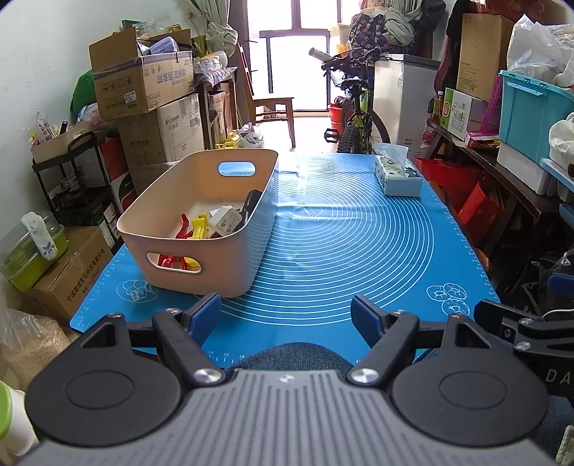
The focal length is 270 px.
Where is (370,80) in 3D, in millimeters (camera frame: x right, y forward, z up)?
(681, 1855, 1271)

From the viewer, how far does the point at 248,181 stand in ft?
1.835

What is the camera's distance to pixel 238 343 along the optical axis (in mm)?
310

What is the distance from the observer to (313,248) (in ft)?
1.483

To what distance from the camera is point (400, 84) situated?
136.5 centimetres

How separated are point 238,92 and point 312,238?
1989mm

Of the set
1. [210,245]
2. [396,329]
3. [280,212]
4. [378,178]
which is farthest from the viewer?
[378,178]

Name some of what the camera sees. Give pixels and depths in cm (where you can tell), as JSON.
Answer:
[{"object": "beige plastic bin", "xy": [200, 251], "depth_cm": 30.1}, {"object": "blue mat", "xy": [351, 243], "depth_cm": 46.0}, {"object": "tissue box", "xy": [398, 176], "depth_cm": 55.9}, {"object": "teal crate", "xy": [531, 112]}, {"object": "white block", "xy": [225, 222], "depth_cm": 41.7}, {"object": "bicycle", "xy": [352, 107]}]

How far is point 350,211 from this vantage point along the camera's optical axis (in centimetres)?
54.4

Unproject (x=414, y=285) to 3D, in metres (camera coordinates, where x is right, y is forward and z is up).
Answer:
(0.195, 0.373, -0.077)

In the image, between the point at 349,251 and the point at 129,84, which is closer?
the point at 349,251

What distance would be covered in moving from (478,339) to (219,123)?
6.287 ft

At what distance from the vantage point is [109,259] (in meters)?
1.001

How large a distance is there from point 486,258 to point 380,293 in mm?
710

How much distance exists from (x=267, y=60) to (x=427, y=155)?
247.2cm

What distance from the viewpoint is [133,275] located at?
1.338ft

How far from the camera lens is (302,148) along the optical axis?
87.75 inches

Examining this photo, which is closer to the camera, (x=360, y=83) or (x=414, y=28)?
(x=360, y=83)
